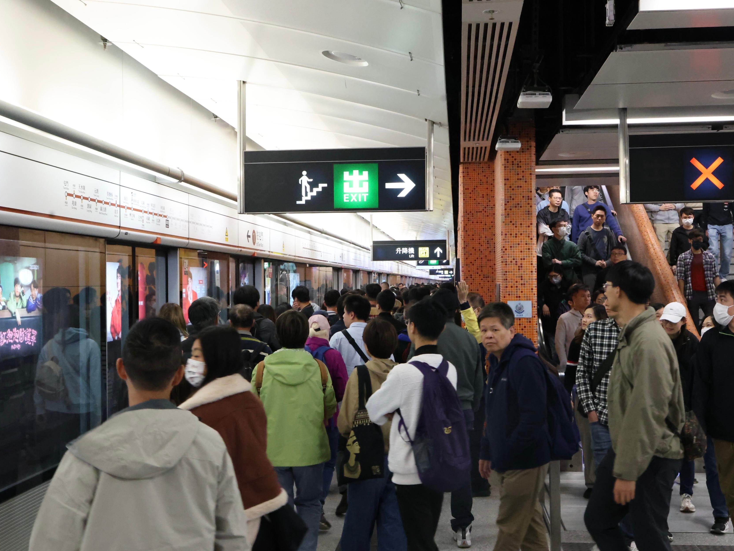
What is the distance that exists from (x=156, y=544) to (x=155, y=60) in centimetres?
532

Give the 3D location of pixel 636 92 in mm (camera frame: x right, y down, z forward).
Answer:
(2521, -1713, 6095)

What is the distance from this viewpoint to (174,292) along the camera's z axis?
7.40 m

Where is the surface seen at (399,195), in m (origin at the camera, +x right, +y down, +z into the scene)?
(0.32, -0.79, 6.40)

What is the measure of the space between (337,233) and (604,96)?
1142 centimetres

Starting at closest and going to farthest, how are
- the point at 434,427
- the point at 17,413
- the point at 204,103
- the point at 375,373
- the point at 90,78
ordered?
the point at 434,427 < the point at 375,373 < the point at 17,413 < the point at 90,78 < the point at 204,103

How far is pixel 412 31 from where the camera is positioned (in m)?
4.79

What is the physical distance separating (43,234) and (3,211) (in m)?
0.66

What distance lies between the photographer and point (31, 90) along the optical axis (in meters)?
4.50

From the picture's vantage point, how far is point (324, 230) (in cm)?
1549

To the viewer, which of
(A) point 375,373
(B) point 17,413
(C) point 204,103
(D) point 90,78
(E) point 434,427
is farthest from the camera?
(C) point 204,103

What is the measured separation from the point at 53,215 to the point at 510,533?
3.65 meters

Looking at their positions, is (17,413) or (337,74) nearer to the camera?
(17,413)

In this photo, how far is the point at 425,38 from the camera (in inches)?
193

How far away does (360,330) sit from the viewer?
193 inches

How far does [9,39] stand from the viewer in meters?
4.28

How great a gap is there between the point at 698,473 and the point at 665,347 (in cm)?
380

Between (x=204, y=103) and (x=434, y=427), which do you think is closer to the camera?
(x=434, y=427)

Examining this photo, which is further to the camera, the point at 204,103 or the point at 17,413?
the point at 204,103

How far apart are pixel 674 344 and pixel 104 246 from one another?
4657mm

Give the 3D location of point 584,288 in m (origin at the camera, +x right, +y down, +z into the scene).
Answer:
(2.00, 0.12, 5.96)

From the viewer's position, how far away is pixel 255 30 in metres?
5.14

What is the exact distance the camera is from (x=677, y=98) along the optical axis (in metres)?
6.35
